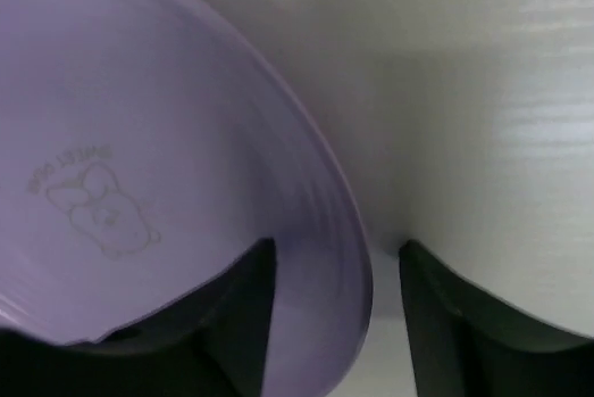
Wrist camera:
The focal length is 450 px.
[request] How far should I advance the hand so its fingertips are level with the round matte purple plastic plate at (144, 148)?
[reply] 0.022m
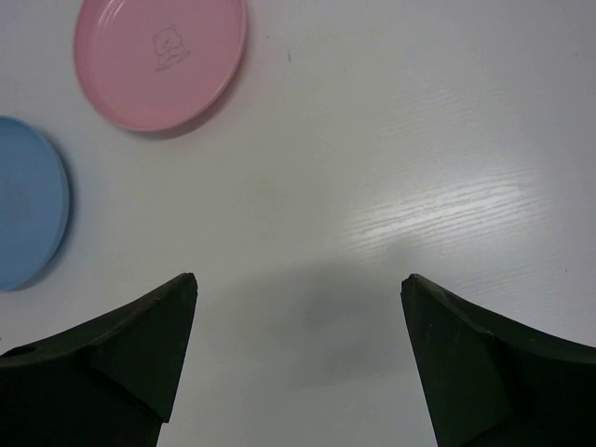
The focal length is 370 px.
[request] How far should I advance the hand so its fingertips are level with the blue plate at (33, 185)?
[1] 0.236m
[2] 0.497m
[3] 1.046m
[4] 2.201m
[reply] 1
